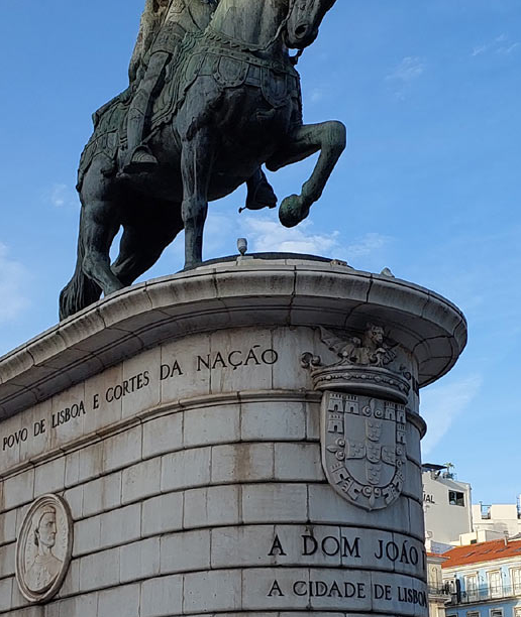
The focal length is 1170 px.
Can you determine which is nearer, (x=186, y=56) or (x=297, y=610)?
(x=297, y=610)

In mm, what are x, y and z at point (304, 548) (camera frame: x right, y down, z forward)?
(443, 2415, 11694)

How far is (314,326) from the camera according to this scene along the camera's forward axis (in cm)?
1274

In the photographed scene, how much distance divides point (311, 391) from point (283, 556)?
180 cm

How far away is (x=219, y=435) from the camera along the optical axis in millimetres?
12273

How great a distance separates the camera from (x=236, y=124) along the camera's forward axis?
14027mm

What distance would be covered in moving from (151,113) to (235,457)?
16.9 feet

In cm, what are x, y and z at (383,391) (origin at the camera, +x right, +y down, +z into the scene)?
(130, 89, 1257)

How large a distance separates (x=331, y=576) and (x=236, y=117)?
217 inches

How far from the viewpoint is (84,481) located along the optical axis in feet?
45.7

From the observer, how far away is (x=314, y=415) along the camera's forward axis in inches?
486

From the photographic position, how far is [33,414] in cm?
1559

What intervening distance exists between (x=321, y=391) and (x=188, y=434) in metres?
1.49

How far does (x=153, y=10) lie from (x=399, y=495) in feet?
25.4

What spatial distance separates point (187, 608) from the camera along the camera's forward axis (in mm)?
11751

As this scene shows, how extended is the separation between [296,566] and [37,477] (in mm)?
4742

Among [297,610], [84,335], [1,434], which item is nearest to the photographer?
[297,610]

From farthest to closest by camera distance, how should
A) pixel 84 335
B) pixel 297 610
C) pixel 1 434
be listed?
pixel 1 434 → pixel 84 335 → pixel 297 610

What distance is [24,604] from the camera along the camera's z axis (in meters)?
14.5

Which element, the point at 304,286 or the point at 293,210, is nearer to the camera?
the point at 304,286

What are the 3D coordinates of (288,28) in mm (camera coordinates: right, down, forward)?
(310, -3232, 13881)

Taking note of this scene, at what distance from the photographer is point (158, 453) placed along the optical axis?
12.7 meters

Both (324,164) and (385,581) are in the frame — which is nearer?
(385,581)
